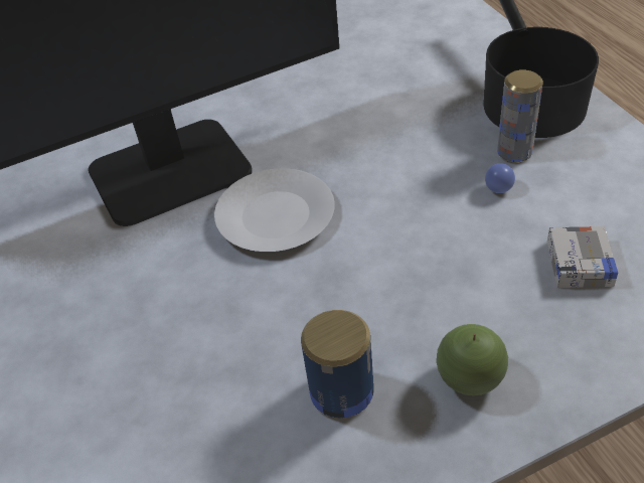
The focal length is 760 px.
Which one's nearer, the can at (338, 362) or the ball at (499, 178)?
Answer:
The can.
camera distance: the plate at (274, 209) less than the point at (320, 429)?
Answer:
No.
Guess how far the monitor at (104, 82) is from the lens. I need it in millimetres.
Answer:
1031 mm.
